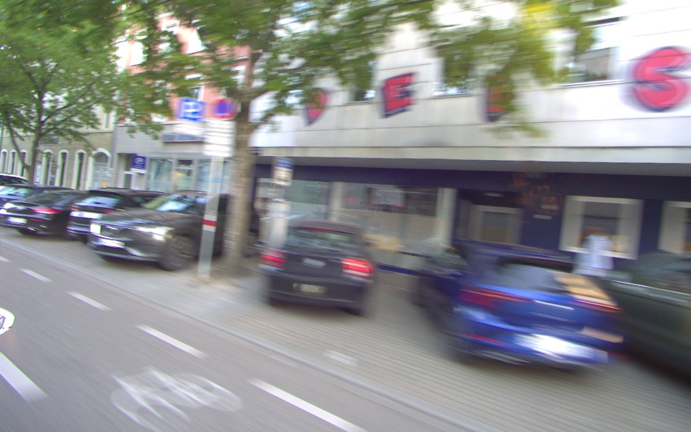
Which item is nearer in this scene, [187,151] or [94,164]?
[187,151]

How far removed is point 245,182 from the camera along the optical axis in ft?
25.0

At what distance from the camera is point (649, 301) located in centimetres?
461

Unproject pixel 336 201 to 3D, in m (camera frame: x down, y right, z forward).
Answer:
(-0.80, -0.36, 12.17)

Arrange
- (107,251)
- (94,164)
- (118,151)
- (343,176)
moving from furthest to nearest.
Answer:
(94,164), (118,151), (343,176), (107,251)

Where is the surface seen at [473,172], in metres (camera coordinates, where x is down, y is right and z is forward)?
(-1.40, 3.45, 9.67)

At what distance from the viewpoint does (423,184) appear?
409 inches

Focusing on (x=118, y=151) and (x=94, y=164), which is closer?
(x=118, y=151)

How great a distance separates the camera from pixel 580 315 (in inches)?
152

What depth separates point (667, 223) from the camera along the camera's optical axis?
756 centimetres

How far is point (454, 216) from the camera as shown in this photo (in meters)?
9.90

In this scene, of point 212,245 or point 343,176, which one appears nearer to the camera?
point 212,245

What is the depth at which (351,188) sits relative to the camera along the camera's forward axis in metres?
13.8

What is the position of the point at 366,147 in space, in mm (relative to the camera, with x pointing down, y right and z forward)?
(-2052, 534, 9655)

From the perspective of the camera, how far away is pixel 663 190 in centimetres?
761

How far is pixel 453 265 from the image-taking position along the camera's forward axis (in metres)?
5.36

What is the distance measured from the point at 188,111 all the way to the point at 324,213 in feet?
20.3

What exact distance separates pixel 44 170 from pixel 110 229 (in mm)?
24891

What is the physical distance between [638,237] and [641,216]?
0.44 m

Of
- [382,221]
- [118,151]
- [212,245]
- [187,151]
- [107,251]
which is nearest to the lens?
[107,251]

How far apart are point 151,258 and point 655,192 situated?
10609 millimetres

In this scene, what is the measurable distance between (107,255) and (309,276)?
4.54 m

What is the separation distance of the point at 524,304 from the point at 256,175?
11833mm
